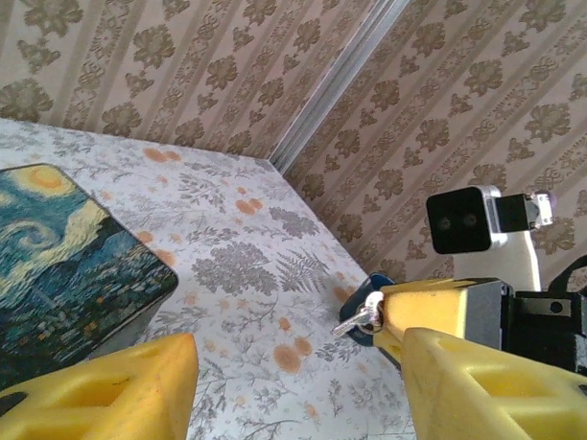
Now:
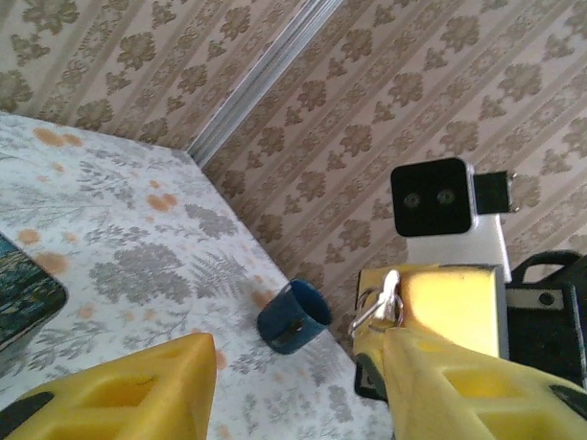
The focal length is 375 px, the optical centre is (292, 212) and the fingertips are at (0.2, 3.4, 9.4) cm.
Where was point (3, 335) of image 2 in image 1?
[135, 306]
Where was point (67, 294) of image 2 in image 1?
[178, 279]
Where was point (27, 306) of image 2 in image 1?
[150, 286]
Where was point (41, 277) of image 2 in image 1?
[158, 265]
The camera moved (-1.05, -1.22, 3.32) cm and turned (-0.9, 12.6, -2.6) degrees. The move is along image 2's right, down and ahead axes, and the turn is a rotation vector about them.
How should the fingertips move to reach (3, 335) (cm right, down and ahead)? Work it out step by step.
Match in image 1: (135, 306)
Lens distortion: small
Corrected for the turn = (135, 306) rotated by (0.9, -12.6, 2.6) degrees = (22, 302)
Parallax in y = 302 - 335 = -33 px
Pixels from centre = 302 - 212 = 90 px
Depth = (focal length · move down - pixels from centre · move ahead) / parallax = (375 · (-1.22) - 90 · 3.32) / (-33) = (-457.5 - 298.8) / (-33) = -756.3 / (-33) = 22.9 cm
Right of the camera ≈ -17.9 cm
Down from the camera ≈ 7.6 cm
From the fingertips = (right, down, depth) - fingertips = (-17.9, 7.6, 22.9) - (0.2, 3.4, 9.4) = (-18.1, 4.2, 13.5) cm
Is that point where the fingertips would close? no
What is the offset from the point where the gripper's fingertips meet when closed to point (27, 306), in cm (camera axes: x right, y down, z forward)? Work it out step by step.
Match in image 1: (150, 286)
Lens distortion: small
Corrected for the turn = (150, 286) rotated by (0.9, -12.6, 2.6) degrees = (42, 279)
Parallax in y = 279 - 306 = -27 px
Pixels from centre = 279 - 212 = 67 px
Depth = (focal length · move down - pixels from centre · move ahead) / parallax = (375 · (-1.22) - 67 · 3.32) / (-27) = (-457.5 - 222.44) / (-27) = -679.94 / (-27) = 25.2 cm
Right of the camera ≈ -18.1 cm
Down from the camera ≈ 6.4 cm
From the fingertips = (right, down, depth) - fingertips = (-18.1, 6.4, 25.2) - (0.2, 3.4, 9.4) = (-18.3, 3.0, 15.8) cm
Is that point where the fingertips would close? no
